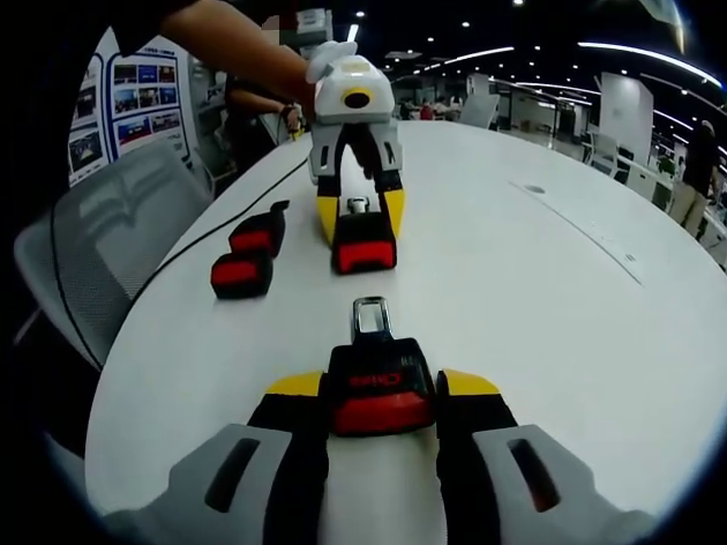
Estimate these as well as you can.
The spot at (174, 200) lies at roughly 37.2 cm from the camera.
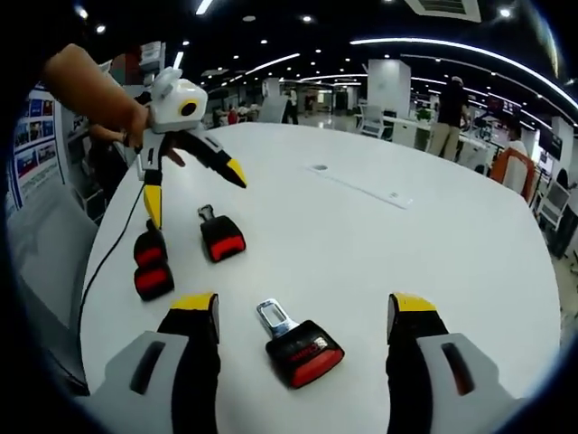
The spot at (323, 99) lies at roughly 573.0 cm from the camera.
